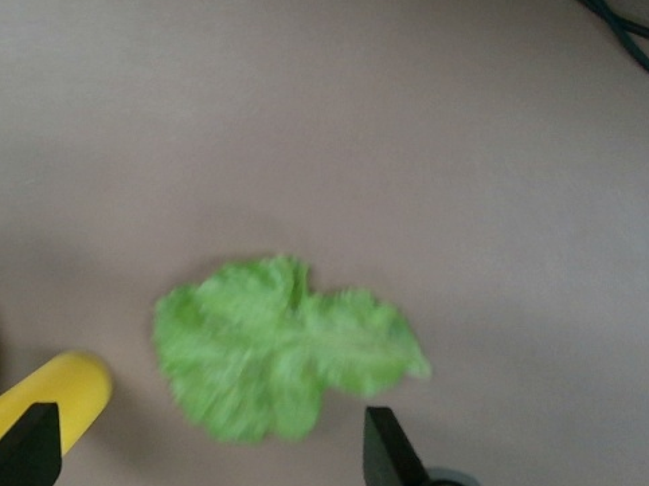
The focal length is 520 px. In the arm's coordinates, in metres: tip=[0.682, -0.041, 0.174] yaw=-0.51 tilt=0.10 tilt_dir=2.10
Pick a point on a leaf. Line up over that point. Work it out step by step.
Leaf: pixel (251, 347)
Going straight down, the gripper lands at: (252, 311)
Gap right in the image: about -0.001 m
Gap up in the image: about -0.025 m
Image right, in the arm's axes = (cos(yaw), sin(yaw)) = (cos(-0.51), sin(-0.51)) = (0.873, -0.488)
Image up, in the arm's axes = (-sin(yaw), cos(yaw)) = (0.488, 0.873)
Move = gap right * image right + gap up * image up = -0.001 * (0.873, -0.488) + (-0.025) * (0.488, 0.873) = (-0.013, -0.021) m
Target = tip + move = (0.682, -0.041) + (-0.013, -0.021) = (0.669, -0.062) m
Length of the move = sqrt((-0.013)^2 + (-0.021)^2) = 0.025 m
Lined up to begin with (within 0.02 m)? 0.025 >= 0.02, so no
